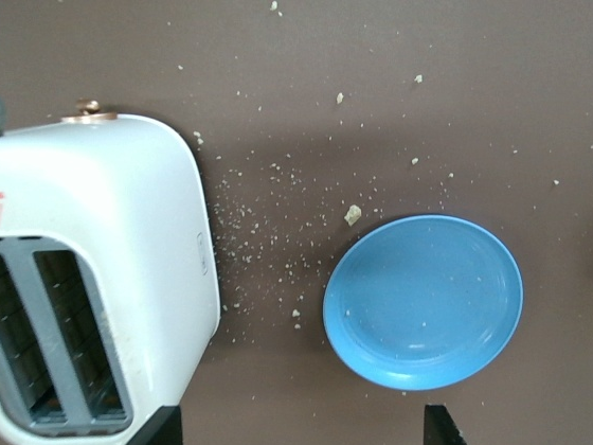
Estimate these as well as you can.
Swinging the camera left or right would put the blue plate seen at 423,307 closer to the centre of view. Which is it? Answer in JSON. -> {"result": "right"}
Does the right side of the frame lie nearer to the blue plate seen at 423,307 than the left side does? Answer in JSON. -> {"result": "yes"}
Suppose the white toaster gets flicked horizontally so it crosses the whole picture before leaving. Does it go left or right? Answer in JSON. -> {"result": "right"}
